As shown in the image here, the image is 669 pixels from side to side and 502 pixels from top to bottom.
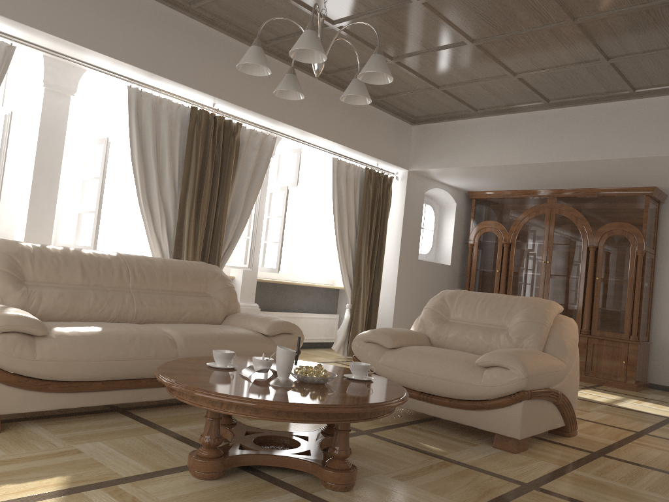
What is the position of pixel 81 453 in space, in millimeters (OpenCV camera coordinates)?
(-1094, 879, 2509)

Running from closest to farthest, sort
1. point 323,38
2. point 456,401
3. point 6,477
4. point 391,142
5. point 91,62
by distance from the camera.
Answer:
point 6,477
point 456,401
point 91,62
point 323,38
point 391,142

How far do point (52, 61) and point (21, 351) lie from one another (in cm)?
262

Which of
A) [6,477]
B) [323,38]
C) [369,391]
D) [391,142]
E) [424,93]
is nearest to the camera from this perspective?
[6,477]

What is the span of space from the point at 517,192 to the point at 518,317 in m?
4.00

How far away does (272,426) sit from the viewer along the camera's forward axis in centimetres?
330

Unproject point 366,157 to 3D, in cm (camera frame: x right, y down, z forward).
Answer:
(36, -107, 663)

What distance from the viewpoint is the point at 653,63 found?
4731 millimetres

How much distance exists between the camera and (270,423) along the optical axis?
11.1 ft

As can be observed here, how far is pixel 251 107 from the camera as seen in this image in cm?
520

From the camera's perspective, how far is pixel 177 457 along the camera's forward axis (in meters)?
2.59

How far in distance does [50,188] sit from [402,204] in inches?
157

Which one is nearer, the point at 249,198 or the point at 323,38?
the point at 323,38

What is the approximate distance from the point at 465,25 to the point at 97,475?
153 inches

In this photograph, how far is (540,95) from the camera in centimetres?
570

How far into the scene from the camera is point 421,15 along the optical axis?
4.33m

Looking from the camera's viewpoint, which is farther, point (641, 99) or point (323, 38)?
point (641, 99)

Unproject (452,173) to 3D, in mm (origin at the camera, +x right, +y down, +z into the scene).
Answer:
(1422, -933, 6984)

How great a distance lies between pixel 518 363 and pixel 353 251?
350 centimetres

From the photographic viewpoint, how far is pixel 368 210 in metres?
6.63

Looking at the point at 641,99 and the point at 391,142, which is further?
the point at 391,142

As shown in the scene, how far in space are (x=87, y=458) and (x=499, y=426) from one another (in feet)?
7.22

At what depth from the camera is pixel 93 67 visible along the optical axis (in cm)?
428
